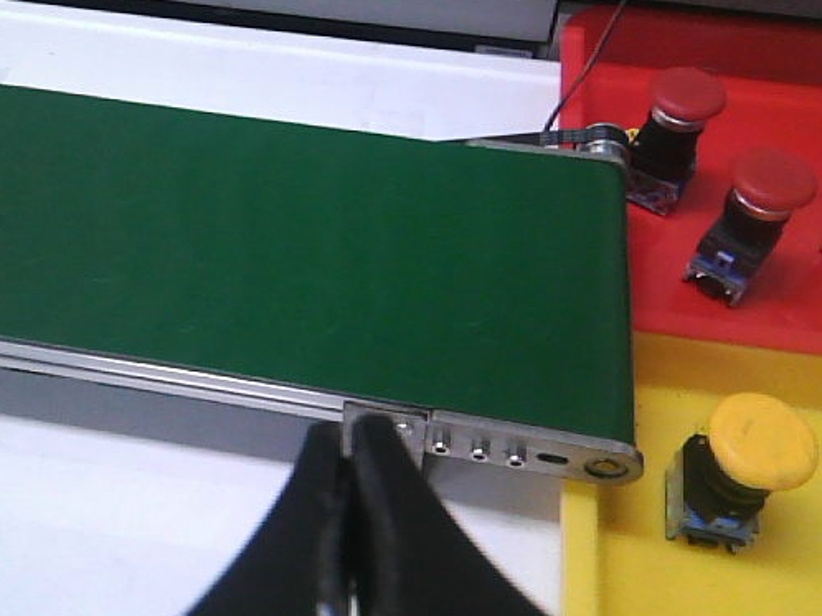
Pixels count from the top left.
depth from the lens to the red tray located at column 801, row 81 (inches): 21
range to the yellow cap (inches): 11
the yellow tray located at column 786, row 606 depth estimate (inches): 13
